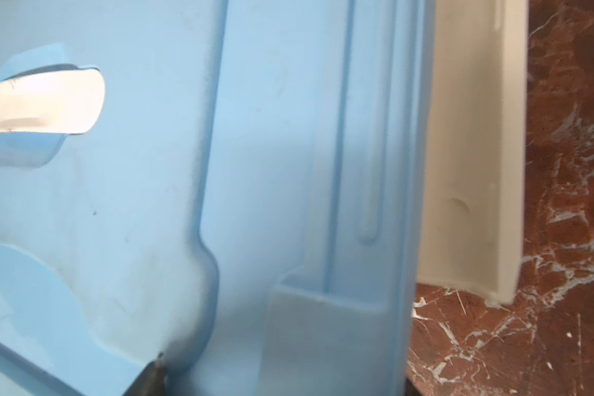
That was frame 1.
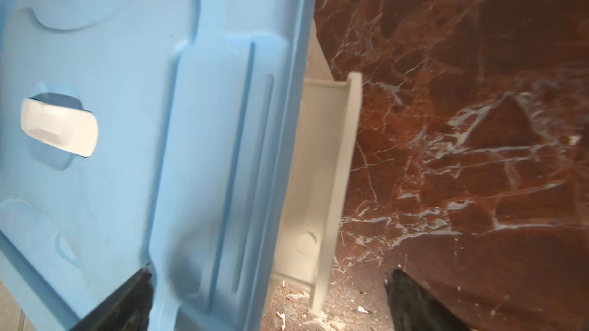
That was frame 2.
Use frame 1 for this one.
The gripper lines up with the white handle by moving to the left.
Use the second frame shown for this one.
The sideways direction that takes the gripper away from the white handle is right.
